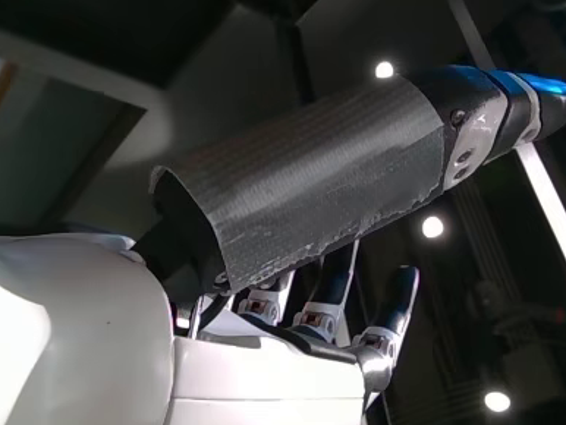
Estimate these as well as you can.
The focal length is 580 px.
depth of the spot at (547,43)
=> 3.25 m
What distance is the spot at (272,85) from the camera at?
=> 3.90 m
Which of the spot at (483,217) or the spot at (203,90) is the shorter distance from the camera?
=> the spot at (483,217)
